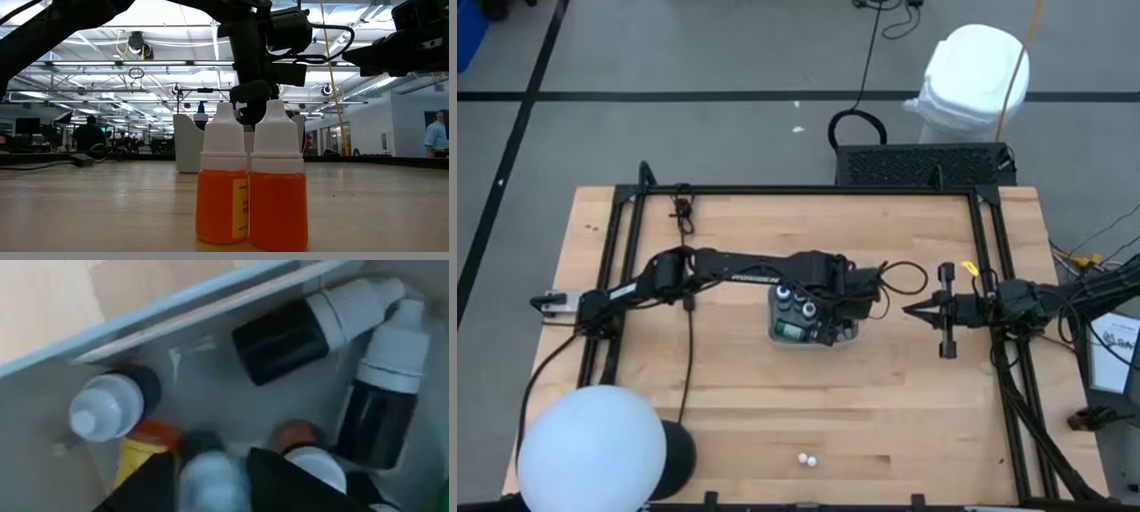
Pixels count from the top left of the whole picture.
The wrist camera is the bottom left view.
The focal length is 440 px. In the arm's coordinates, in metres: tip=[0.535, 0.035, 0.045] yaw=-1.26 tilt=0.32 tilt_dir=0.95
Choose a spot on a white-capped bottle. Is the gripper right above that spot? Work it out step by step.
White-capped bottle: pixel (208, 483)
Spot straight below the gripper: (208, 461)
Offset right in the image ≈ 0.000 m
Offset up in the image ≈ -0.002 m
Image right, in the arm's axes = (cos(yaw), sin(yaw)) = (cos(-1.26), sin(-1.26)) = (0.306, -0.952)
Image up, in the arm's axes = (-sin(yaw), cos(yaw)) = (0.952, 0.306)
Move = offset right × image right + offset up × image up = 0.000 × (0.306, -0.952) + (-0.002) × (0.952, 0.306) = (-0.002, -0.001) m
Goal = tip + move = (0.535, 0.035) + (-0.002, -0.001) = (0.533, 0.034) m
Distance to move = √((-0.002)² + (-0.001)²) = 0.002 m
Lined up (within 0.02 m)? 0.002 < 0.02, so yes
